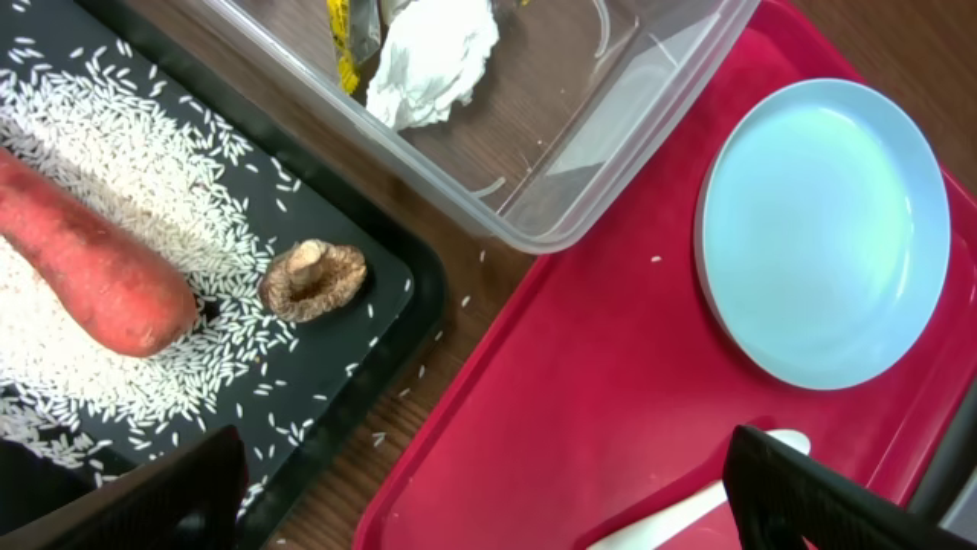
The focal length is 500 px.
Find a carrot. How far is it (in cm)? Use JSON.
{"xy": [124, 292], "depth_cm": 18.7}
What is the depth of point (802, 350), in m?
0.312
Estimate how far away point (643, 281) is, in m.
0.285
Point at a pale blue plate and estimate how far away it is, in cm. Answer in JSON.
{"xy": [822, 242], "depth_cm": 31.5}
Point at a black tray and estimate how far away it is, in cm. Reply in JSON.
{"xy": [344, 216], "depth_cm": 24.3}
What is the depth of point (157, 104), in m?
0.221
